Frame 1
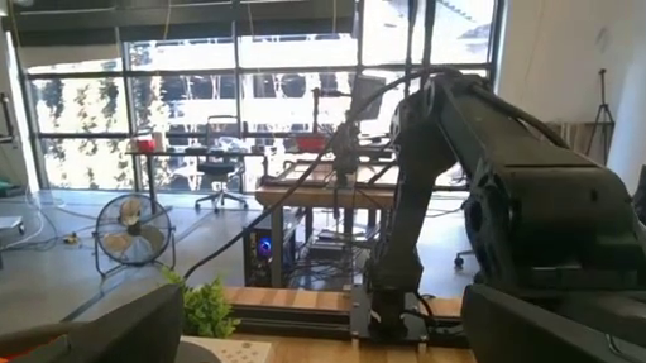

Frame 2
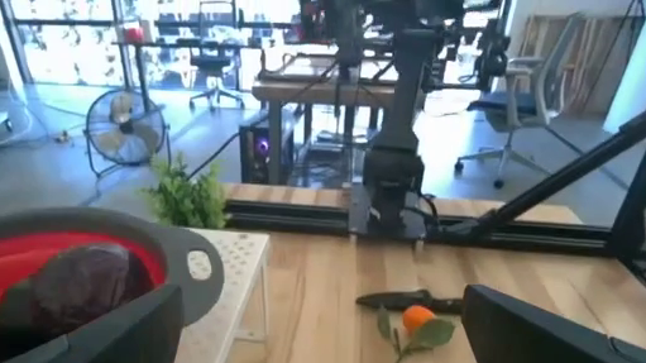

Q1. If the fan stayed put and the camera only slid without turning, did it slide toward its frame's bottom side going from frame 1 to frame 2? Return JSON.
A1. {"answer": "yes"}

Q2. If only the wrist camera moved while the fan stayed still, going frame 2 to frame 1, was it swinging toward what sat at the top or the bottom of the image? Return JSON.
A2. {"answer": "the top"}

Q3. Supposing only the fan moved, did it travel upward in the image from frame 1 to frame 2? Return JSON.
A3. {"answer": "yes"}

